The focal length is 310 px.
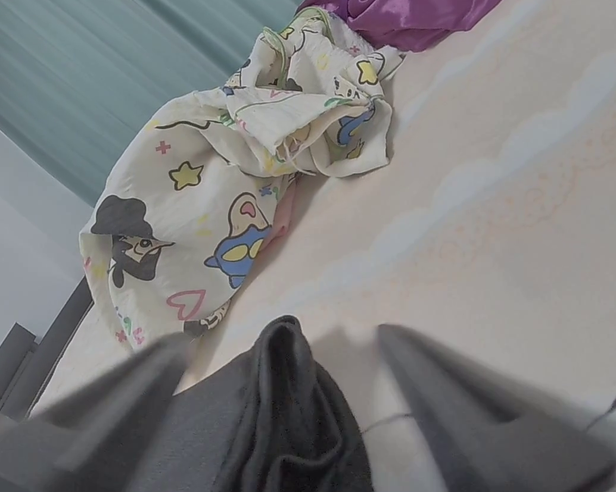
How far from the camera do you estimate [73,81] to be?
1411 mm

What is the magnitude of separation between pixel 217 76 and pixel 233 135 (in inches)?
60.81

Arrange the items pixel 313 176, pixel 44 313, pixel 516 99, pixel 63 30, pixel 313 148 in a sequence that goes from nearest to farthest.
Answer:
pixel 516 99, pixel 313 148, pixel 313 176, pixel 63 30, pixel 44 313

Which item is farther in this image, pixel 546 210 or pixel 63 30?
pixel 63 30

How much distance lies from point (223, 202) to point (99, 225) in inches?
2.80

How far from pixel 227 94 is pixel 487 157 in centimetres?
14.4

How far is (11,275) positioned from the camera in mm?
1599

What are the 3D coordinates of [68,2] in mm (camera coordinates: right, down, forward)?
(-1343, -1302, 1050)

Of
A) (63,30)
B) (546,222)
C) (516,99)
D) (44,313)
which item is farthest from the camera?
(44,313)

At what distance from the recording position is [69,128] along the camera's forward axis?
5.482 ft

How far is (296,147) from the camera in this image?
145 millimetres

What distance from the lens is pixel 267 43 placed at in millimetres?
214

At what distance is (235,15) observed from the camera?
1.175 metres

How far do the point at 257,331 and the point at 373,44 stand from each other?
0.741 ft

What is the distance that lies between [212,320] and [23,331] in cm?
236.4

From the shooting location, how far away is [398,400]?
0.264 feet

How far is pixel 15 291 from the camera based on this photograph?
1610 mm

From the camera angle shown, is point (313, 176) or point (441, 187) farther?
point (313, 176)

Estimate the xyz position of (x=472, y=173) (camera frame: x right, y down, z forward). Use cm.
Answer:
(5.8, -2.3, 10.0)

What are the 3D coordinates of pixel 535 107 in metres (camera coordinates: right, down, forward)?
(0.082, -0.044, 0.088)

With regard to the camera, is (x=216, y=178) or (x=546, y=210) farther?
(x=216, y=178)

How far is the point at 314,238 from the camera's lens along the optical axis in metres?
0.160

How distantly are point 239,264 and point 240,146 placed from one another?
2.66 inches
